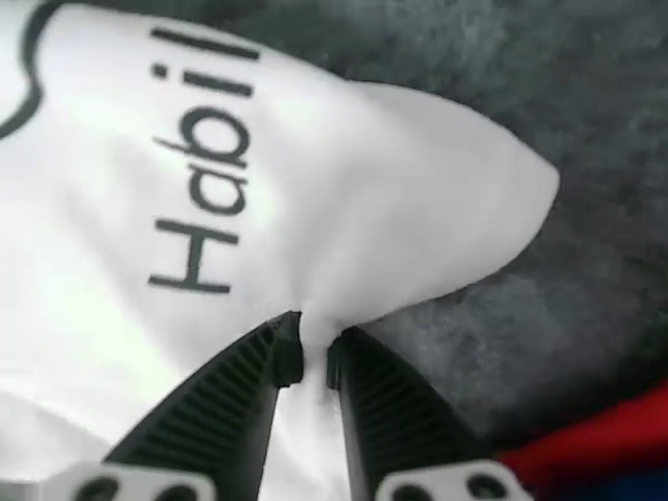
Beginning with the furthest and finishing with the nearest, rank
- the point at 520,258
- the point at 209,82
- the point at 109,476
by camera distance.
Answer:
1. the point at 520,258
2. the point at 209,82
3. the point at 109,476

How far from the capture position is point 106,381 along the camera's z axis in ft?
0.444

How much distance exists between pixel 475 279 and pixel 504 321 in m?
0.020

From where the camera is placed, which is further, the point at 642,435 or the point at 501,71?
the point at 642,435

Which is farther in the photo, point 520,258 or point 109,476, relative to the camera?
point 520,258

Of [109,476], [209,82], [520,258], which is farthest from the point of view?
[520,258]

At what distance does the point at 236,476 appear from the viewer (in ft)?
0.264

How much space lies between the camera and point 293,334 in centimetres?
12.0

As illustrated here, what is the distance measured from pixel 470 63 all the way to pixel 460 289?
58 millimetres

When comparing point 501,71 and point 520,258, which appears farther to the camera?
point 520,258

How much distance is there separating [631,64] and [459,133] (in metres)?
0.035

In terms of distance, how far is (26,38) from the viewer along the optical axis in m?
0.088

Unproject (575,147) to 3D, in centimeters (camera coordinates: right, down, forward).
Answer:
(5.0, -2.2, 10.2)

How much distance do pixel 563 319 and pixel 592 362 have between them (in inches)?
0.80

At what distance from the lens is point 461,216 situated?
107 millimetres

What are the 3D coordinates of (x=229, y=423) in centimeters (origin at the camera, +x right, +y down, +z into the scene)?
(-2.2, 3.3, 9.1)

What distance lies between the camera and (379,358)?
11.2 centimetres

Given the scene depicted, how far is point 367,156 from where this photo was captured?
99mm

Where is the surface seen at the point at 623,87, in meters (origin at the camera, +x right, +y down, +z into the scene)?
(0.056, -0.033, 0.095)

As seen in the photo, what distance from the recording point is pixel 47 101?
0.096 metres

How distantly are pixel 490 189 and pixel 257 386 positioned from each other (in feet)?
0.217

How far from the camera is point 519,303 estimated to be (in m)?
0.127

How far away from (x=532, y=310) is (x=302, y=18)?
9.3 cm
